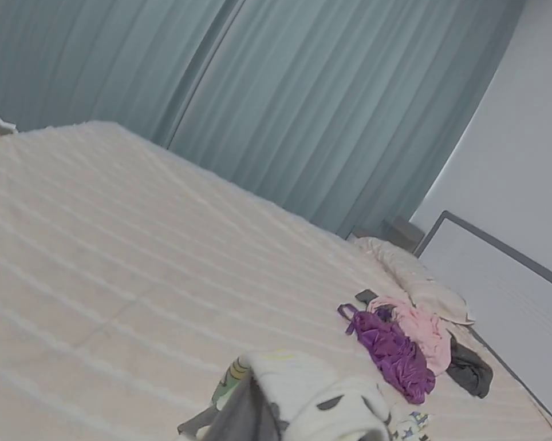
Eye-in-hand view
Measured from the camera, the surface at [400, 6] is 5.0 feet away.
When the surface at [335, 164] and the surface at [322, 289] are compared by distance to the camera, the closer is the surface at [322, 289].
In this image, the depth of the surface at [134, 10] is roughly 4.6 feet.
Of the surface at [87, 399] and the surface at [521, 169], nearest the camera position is the surface at [87, 399].
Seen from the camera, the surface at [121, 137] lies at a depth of 4.0 feet.
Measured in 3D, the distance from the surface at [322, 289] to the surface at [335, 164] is 3.7 feet.
